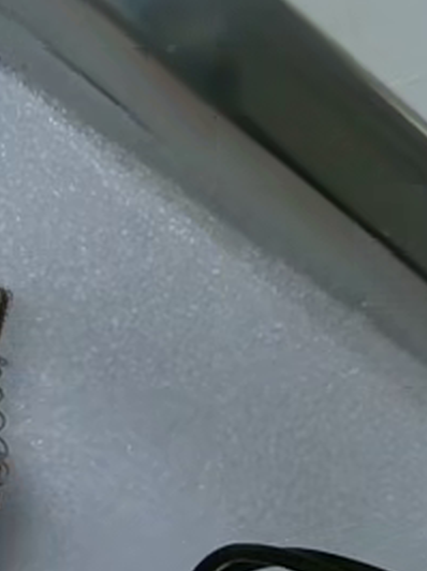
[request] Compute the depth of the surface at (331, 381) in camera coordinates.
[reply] Approx. 12.0 centimeters.
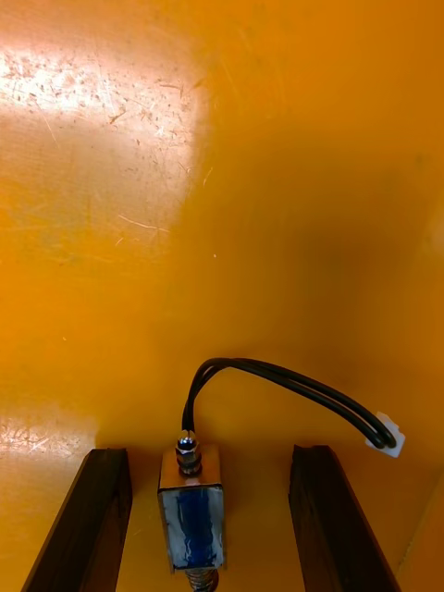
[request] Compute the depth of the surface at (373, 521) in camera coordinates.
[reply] Approx. 11.1 centimeters.
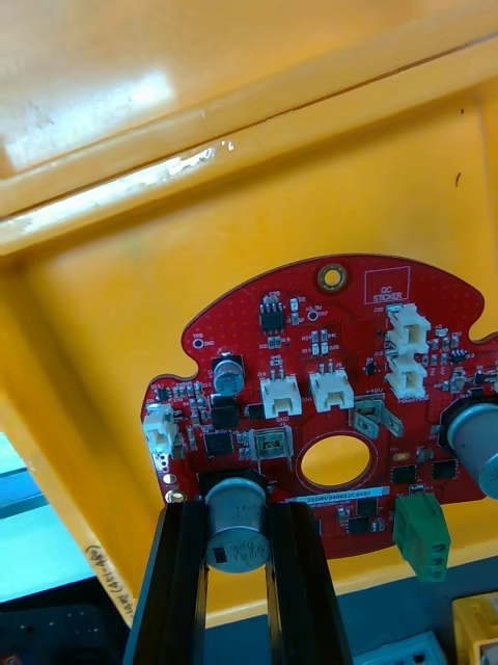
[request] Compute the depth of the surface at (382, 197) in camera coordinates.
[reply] Approx. 25.3 centimeters.
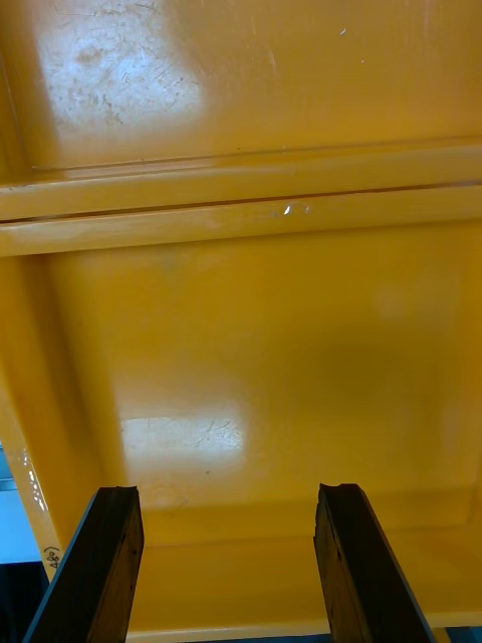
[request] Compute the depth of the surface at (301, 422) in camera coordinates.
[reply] Approx. 29.4 centimeters.
